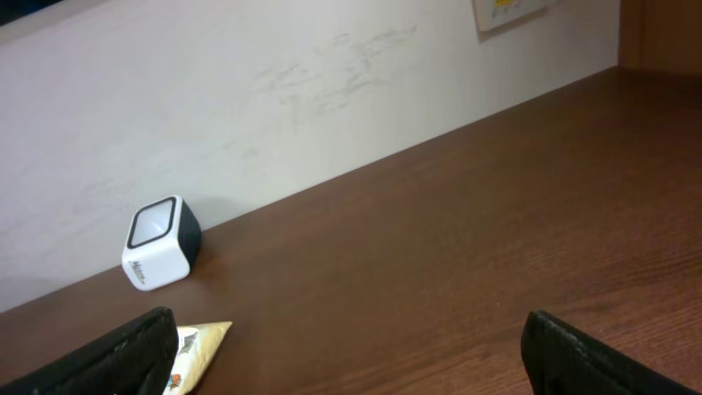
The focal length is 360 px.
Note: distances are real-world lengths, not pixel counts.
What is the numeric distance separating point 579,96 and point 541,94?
0.221 feet

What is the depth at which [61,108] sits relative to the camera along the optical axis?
53.3 cm

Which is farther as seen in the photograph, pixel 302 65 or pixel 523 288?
pixel 302 65

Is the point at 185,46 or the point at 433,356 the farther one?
the point at 185,46

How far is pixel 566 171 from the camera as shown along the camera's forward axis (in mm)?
422

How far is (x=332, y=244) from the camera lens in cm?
46.2

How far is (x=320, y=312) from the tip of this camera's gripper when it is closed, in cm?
28.1

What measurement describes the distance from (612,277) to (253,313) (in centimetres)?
34.2

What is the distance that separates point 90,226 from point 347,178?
455 millimetres

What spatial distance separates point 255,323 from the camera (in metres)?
0.382

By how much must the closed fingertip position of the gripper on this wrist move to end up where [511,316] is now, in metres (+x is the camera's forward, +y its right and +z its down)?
(0.187, 0.130, 0.061)

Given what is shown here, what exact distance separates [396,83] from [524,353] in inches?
21.74

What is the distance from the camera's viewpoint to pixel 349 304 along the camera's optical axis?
356 mm

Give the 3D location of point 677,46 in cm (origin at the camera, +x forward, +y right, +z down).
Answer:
(54.4, 50.7, -23.0)

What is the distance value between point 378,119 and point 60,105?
1.619 ft

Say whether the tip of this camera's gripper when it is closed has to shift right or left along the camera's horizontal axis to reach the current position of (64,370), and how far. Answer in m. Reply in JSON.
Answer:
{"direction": "left", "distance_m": 0.049}

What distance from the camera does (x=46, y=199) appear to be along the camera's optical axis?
583mm

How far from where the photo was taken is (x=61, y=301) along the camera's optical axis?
1.964ft

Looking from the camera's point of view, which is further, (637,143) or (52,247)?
(52,247)

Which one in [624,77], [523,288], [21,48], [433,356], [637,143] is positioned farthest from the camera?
[624,77]

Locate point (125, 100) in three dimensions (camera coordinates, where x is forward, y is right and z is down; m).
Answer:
(0.541, -0.341, -0.147)

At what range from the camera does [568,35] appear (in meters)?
0.608

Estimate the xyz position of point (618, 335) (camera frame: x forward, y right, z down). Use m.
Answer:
(0.241, 0.185, 0.095)

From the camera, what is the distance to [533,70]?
62.3cm

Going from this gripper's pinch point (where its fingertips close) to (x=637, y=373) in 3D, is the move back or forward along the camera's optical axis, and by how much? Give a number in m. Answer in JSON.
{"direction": "back", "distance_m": 0.033}

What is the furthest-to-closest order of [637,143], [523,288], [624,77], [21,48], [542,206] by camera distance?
[624,77] → [21,48] → [637,143] → [542,206] → [523,288]

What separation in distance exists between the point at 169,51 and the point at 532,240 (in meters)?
0.543
